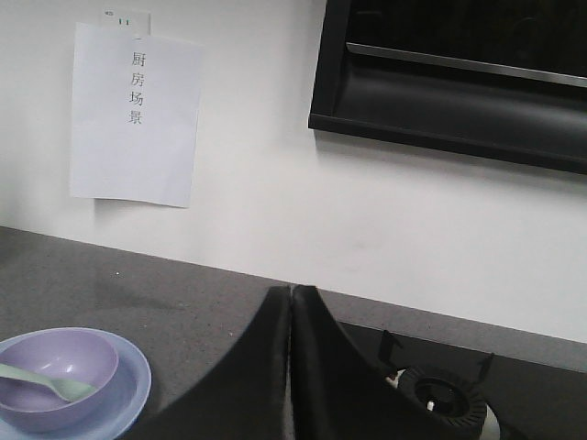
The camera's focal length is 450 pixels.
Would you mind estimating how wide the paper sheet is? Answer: 20.2 centimetres
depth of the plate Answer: 50.1 centimetres
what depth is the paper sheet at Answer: 76.6 centimetres
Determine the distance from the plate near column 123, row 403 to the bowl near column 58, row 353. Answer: 13.3 centimetres
